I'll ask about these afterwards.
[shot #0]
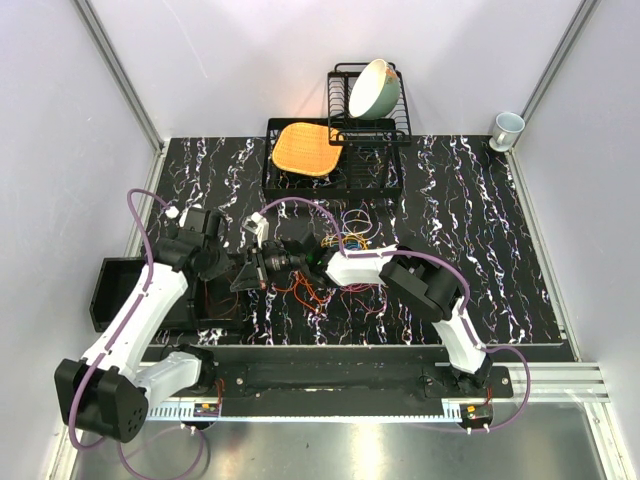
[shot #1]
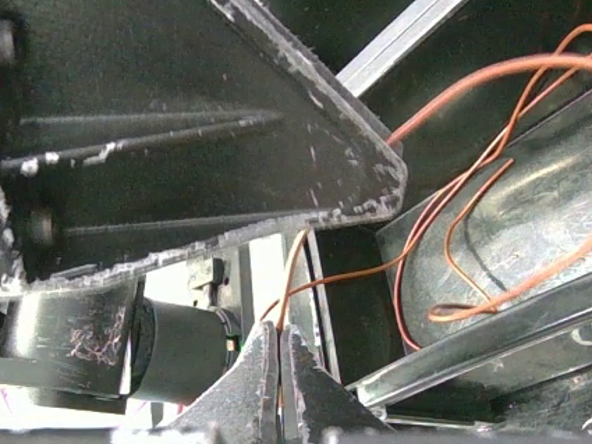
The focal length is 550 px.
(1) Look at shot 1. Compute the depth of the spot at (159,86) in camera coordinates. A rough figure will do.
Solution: 8 centimetres
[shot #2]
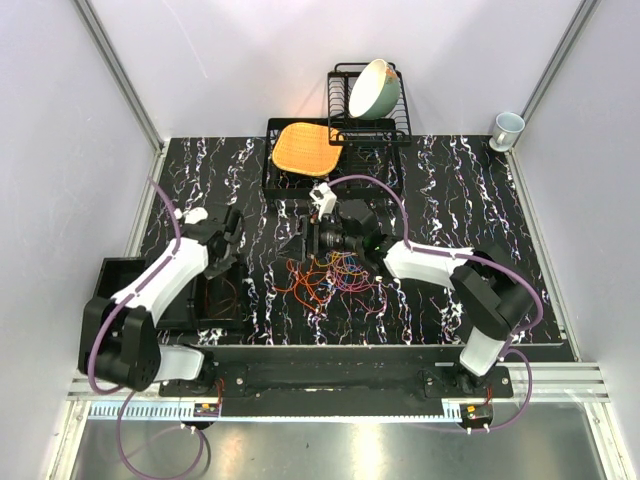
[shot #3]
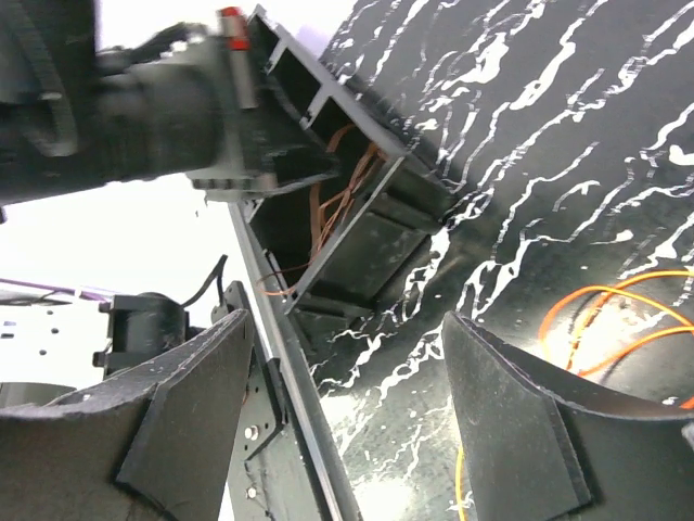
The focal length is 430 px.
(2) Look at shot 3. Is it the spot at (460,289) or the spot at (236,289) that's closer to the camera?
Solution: the spot at (460,289)
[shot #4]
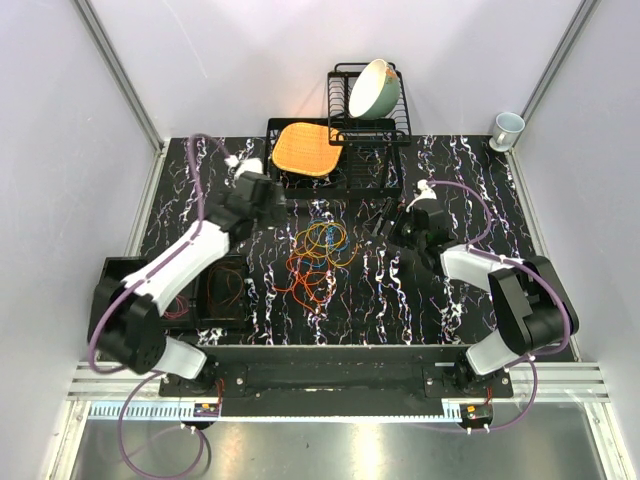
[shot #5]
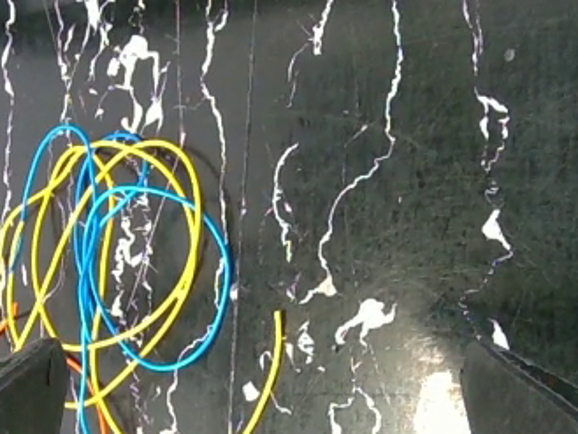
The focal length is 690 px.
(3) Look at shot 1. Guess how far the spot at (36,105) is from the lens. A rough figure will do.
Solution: 8 centimetres
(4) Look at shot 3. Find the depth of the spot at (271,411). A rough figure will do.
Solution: 40 centimetres
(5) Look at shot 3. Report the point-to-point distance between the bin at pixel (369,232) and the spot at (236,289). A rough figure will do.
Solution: 27 centimetres
